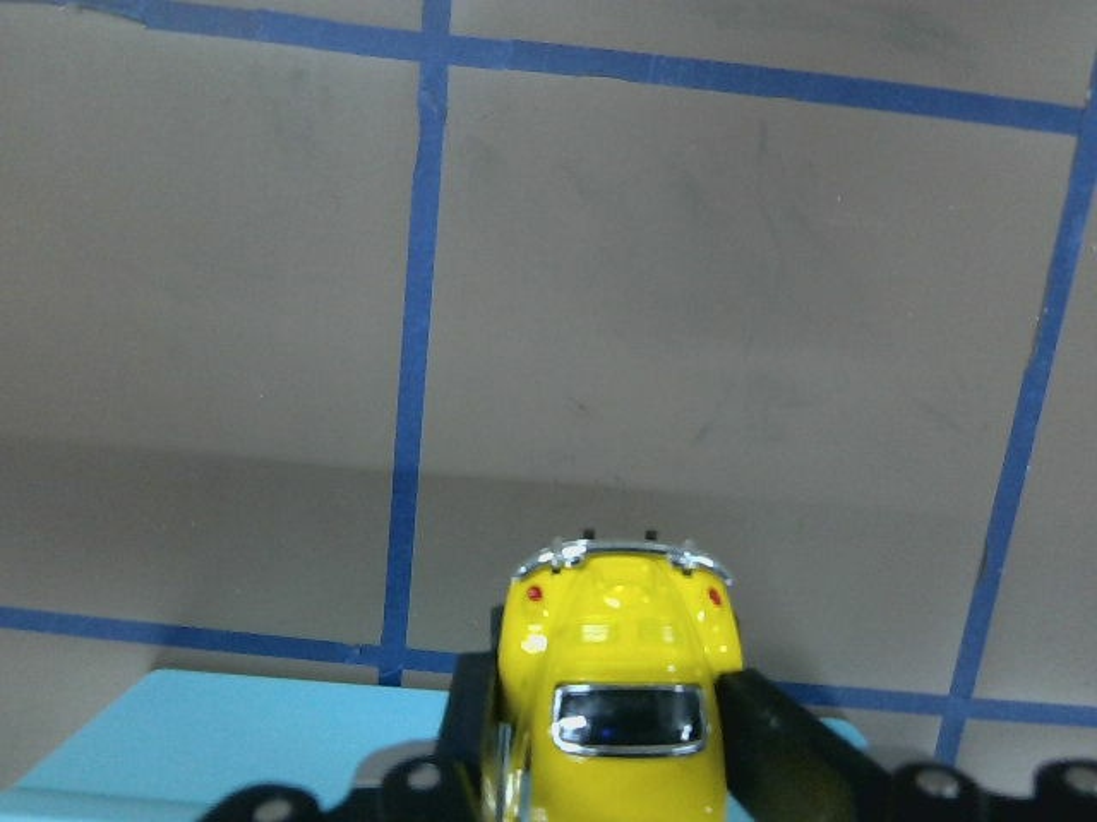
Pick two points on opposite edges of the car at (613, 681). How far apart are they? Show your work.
Physical span: about 3.9 cm
Opposite edges: (498, 678), (713, 684)
Span in pixels = sqrt((713 - 498)^2 + (684 - 678)^2) = 215 px
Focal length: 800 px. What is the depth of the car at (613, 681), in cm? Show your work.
Distance from the camera = focal length * physical span / span in pixels = 800 * 3.9 / 215 = 14.5 cm
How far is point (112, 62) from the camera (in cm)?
28.4
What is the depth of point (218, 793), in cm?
24.5
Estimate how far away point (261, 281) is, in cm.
30.0
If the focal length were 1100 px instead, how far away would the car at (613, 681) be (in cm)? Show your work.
Distance from the camera = focal length * physical span / span in pixels = 1100 * 3.9 / 215 = 20.0 cm
